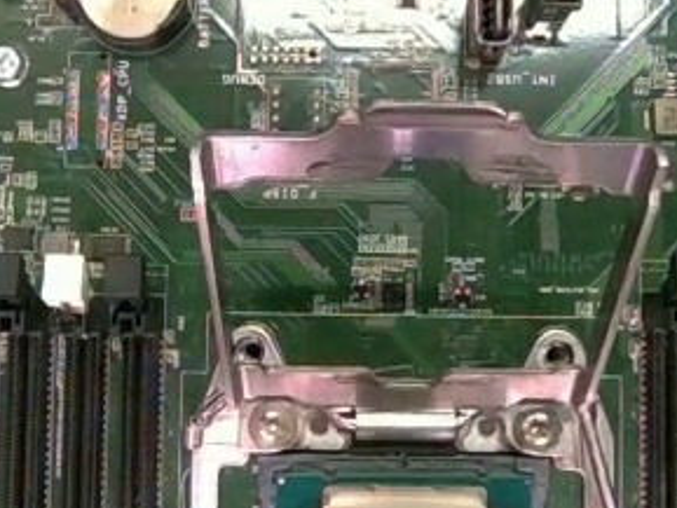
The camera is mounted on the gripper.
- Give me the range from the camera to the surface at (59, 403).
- 6.6 inches
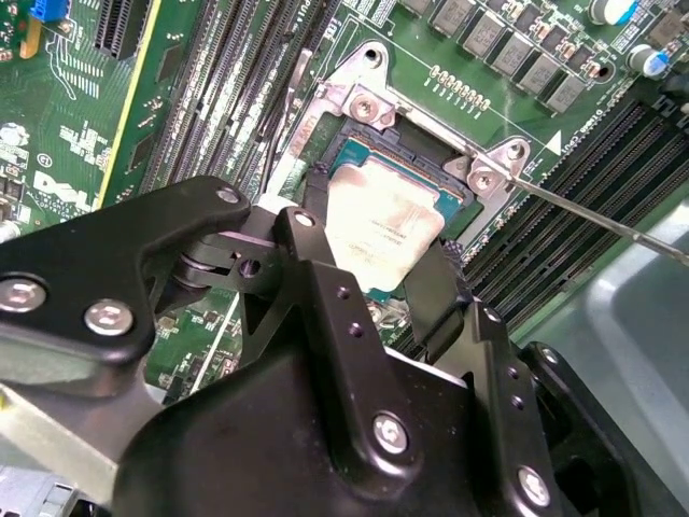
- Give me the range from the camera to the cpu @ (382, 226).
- 5.7 inches
